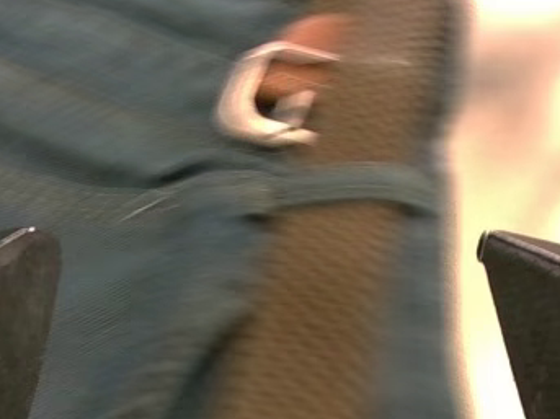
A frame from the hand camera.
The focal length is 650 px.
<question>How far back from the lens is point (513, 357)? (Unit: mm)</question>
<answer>97</answer>
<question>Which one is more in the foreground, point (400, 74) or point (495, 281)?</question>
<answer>point (495, 281)</answer>
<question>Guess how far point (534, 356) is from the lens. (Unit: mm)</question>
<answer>89</answer>
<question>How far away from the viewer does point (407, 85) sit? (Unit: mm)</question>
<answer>207</answer>
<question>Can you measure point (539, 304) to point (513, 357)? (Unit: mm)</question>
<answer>13</answer>
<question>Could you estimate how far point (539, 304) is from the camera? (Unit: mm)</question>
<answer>88</answer>
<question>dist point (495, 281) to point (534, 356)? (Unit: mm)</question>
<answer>16</answer>
